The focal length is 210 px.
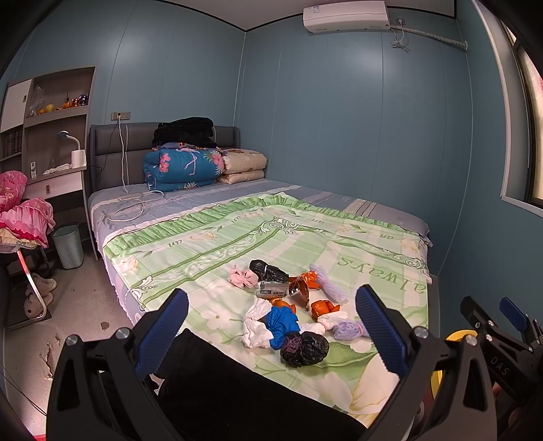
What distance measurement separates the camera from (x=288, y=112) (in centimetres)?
202.6

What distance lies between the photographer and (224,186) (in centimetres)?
182.7

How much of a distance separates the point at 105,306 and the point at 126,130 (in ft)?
4.985

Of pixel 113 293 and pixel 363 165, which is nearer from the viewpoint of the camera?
pixel 113 293

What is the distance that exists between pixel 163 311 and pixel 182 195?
150.2 centimetres

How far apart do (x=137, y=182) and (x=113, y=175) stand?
0.866ft

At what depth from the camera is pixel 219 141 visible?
7.735ft

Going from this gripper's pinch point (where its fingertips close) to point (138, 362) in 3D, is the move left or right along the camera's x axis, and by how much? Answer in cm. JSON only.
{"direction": "left", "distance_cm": 5.1}

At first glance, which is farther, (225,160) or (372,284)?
(225,160)

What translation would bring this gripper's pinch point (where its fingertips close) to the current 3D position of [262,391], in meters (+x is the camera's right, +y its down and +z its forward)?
(-0.013, 0.194, 0.102)

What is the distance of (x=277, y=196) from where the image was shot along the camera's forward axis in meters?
1.404

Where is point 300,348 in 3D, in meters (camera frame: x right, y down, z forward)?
(0.049, 0.202, 0.315)

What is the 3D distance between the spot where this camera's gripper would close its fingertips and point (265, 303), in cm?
33.2

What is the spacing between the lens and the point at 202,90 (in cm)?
198.8

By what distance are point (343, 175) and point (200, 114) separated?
1.780 m

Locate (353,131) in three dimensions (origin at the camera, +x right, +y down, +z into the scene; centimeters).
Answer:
(75.8, -92.0, 168.1)

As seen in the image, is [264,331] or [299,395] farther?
[264,331]

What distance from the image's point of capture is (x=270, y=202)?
1.362 metres

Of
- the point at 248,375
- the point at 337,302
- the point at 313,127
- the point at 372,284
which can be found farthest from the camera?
the point at 313,127

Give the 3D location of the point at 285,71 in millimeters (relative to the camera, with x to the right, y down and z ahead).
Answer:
(161, -1828, 1876)

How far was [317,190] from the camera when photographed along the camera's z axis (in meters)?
2.003

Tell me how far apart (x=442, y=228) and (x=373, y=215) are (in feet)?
2.540

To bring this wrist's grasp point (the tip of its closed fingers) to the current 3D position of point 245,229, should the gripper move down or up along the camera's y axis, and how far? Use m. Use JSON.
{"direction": "up", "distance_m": 0.038}

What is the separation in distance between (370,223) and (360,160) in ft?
3.129

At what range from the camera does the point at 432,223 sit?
141.4 cm

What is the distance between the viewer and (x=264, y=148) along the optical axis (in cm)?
235.5

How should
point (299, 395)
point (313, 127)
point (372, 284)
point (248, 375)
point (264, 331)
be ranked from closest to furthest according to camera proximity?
point (299, 395)
point (248, 375)
point (264, 331)
point (372, 284)
point (313, 127)
